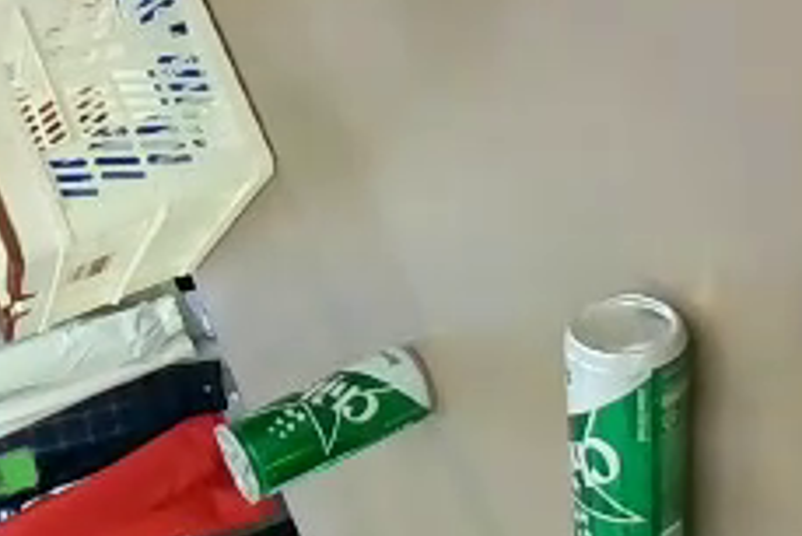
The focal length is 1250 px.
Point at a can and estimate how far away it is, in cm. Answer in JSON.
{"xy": [625, 345], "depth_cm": 51.5}
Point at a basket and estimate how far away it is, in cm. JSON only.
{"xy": [85, 117], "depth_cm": 87.9}
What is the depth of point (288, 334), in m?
1.05
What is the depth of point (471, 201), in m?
0.64
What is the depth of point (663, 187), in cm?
47.4
